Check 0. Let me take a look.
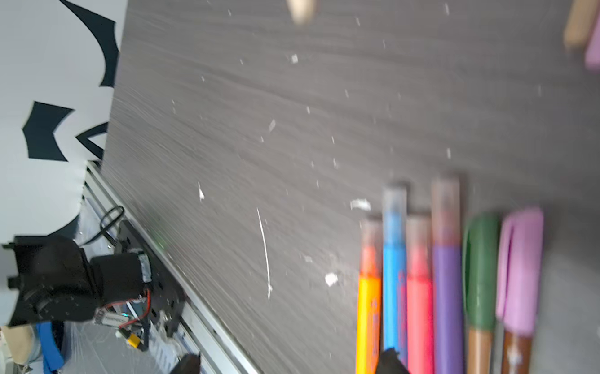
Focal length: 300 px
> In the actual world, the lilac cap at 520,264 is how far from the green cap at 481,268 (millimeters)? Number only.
18
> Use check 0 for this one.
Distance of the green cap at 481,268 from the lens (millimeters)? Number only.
166
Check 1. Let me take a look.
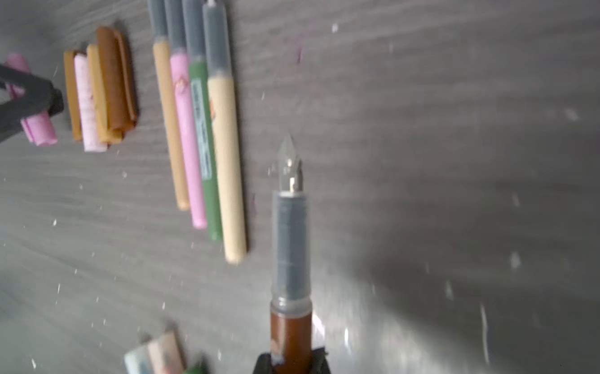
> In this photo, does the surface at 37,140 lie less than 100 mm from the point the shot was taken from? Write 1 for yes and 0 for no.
0
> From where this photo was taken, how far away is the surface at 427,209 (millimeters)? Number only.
105
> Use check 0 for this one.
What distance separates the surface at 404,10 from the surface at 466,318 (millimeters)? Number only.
187
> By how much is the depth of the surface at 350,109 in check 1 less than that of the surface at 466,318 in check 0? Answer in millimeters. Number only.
59
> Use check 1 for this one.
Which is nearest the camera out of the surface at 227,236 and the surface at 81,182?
surface at 227,236
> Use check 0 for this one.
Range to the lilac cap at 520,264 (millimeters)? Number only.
154
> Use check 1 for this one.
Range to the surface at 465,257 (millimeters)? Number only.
100
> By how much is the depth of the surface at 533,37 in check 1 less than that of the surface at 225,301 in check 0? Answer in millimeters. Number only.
229
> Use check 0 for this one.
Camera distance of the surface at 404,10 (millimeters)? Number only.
208
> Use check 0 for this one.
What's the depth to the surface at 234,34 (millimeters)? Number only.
321
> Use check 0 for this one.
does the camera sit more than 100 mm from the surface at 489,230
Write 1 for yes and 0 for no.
1
